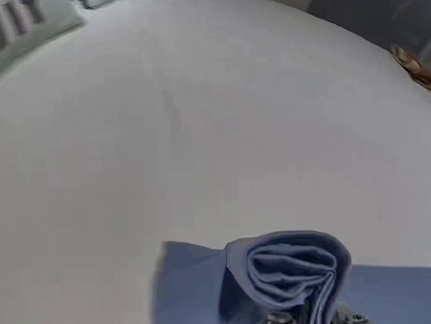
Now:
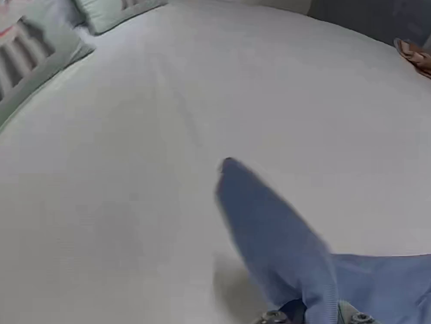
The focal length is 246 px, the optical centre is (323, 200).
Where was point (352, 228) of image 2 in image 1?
[346, 237]
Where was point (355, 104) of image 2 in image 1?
[353, 105]
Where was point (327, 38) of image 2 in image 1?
[325, 37]
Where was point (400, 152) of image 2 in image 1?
[395, 159]
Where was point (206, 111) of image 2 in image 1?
[195, 98]
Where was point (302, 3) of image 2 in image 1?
[303, 0]
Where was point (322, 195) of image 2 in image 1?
[315, 199]
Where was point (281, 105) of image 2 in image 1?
[276, 99]
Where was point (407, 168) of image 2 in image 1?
[402, 177]
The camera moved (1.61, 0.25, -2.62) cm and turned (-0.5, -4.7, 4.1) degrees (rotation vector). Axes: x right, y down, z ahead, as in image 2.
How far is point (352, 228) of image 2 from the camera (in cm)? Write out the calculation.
Same point in image 1: (346, 237)
Lens distortion: small
With the camera's turn undone = (346, 237) rotated by (0.5, 4.7, -4.1) degrees = (369, 233)
Disparity in x = 369 - 352 = 17 px
Pixels from centre = 369 - 323 = 46 px
Depth = (focal length · move right - pixels from centre · move ahead) / disparity = (246 · 1.61 - 46 · (-2.62)) / 17 = (396.06 - (-120.52)) / 17 = 516.58 / 17 = 30.4 cm
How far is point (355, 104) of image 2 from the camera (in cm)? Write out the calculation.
Same point in image 1: (353, 105)
Lens distortion: too large to triangulate
Depth ≈ 50.5 cm
